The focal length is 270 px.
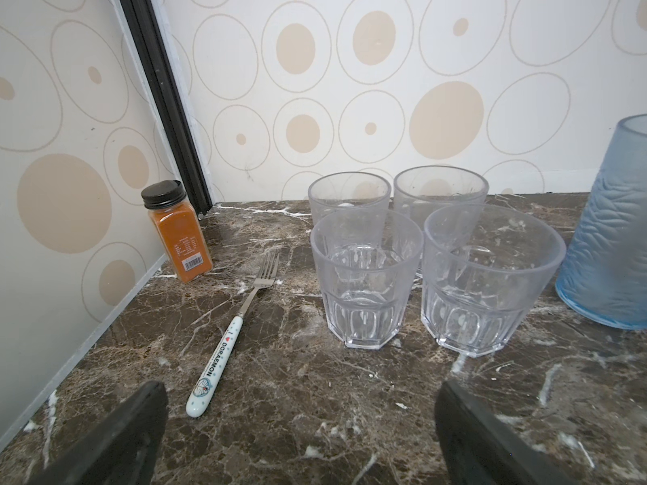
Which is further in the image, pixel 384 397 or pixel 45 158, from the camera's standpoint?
pixel 45 158

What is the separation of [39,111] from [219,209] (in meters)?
0.250

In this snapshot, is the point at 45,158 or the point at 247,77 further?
the point at 247,77

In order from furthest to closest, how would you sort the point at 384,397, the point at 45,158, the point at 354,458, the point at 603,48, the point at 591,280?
1. the point at 603,48
2. the point at 45,158
3. the point at 591,280
4. the point at 384,397
5. the point at 354,458

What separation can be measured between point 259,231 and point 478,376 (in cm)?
30.3

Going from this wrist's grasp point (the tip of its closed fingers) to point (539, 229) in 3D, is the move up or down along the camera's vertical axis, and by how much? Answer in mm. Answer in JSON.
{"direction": "up", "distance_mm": 60}

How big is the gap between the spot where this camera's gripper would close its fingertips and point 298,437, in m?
0.118

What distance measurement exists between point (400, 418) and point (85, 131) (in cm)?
43.5

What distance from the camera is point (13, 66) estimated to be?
237mm

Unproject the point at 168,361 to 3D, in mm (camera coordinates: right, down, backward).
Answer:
(-140, 100, -234)

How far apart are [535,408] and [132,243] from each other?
1.551ft

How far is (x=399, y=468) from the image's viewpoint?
17.1cm

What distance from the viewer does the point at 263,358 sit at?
9.22 inches

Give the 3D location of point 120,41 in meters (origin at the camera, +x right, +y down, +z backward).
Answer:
(-0.287, -0.265, -0.360)

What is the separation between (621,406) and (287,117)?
0.467m

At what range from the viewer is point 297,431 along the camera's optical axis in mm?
188

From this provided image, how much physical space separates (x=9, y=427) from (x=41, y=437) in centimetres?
9.9

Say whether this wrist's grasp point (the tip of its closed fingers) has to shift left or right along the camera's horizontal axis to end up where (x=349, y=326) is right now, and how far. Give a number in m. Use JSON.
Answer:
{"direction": "right", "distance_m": 0.029}

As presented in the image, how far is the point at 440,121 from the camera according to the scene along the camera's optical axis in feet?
1.447

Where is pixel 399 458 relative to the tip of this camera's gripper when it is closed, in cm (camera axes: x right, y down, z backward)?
(5.6, 7.6, -8.1)

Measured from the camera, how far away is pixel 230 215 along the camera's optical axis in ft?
1.473

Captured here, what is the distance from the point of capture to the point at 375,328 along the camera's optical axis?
8.74 inches

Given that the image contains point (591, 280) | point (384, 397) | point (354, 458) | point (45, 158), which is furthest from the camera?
point (45, 158)

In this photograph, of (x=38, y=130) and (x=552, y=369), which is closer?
(x=552, y=369)

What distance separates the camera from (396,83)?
41.8cm

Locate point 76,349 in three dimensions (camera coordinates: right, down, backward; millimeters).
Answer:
(-291, 118, -296)

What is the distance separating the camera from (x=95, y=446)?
0.199 feet
